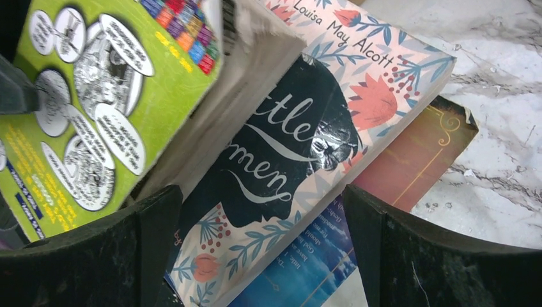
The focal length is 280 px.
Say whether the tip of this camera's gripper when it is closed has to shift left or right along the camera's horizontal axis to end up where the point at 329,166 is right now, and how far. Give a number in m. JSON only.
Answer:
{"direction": "right", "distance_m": 0.036}

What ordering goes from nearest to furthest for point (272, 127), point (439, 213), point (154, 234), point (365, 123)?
point (154, 234)
point (365, 123)
point (272, 127)
point (439, 213)

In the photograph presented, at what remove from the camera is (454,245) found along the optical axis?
6.6cm

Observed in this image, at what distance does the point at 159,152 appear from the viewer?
121mm

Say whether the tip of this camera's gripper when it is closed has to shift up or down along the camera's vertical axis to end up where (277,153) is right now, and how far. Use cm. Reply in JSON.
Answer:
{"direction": "up", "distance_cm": 2.0}

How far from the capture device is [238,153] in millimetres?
167

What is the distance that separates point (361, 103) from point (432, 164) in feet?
0.181

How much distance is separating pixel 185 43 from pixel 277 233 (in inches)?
3.99

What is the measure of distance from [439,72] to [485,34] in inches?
8.80

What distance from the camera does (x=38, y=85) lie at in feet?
0.498

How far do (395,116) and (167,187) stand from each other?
0.118 meters

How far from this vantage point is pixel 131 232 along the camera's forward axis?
94 millimetres

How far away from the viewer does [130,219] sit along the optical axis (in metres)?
0.095

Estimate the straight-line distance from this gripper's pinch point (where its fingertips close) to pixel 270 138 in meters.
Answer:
0.031

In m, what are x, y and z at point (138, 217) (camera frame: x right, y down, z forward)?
(-0.049, 0.022, 0.099)

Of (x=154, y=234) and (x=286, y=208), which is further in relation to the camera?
(x=286, y=208)

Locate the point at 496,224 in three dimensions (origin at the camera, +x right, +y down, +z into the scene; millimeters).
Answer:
(212, 66, 260)

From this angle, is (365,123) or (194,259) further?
(194,259)

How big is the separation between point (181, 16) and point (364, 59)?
9.6 cm

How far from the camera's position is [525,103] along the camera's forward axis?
0.877ft

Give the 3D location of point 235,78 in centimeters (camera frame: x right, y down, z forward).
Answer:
(-1.7, -3.5, 12.7)

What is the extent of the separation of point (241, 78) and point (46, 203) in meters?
0.139

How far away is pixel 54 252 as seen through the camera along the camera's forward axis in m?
0.062

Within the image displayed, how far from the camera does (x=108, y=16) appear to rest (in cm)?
12.4

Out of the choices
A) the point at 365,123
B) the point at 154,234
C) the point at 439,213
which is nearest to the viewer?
the point at 154,234

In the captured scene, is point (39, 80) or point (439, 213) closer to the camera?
point (39, 80)

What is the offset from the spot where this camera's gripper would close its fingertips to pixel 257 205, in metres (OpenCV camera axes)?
(-0.002, 0.010, 0.007)
